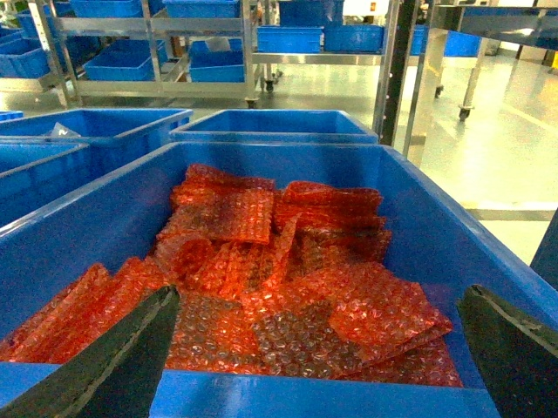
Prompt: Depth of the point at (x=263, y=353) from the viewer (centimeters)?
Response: 24.3 cm

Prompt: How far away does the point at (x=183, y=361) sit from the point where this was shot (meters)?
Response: 0.232 m

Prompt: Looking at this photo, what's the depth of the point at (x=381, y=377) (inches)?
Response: 9.1 in

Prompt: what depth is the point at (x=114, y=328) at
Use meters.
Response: 0.078 m

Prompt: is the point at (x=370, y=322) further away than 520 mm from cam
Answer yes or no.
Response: No

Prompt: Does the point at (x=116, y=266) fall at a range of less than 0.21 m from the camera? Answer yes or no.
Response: No

